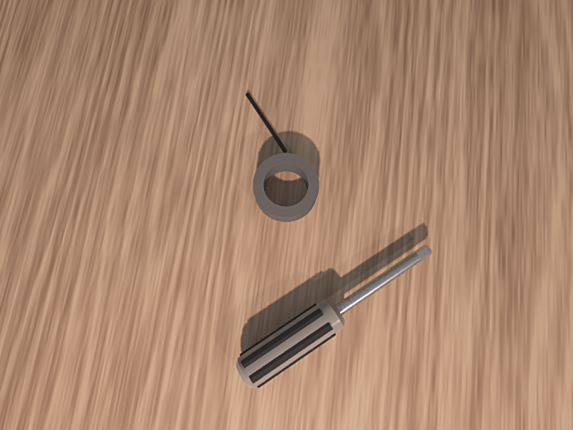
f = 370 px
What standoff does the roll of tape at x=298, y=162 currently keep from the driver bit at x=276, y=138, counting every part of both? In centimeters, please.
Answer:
0.7
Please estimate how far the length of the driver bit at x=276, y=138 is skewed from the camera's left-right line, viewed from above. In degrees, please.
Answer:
58
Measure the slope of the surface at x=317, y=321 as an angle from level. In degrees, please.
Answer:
7
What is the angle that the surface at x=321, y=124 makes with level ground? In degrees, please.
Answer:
0
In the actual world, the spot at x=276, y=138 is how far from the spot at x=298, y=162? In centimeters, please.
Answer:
3.4
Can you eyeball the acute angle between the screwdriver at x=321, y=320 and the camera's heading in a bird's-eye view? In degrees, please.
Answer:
58
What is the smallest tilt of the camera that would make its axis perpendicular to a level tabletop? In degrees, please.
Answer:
11
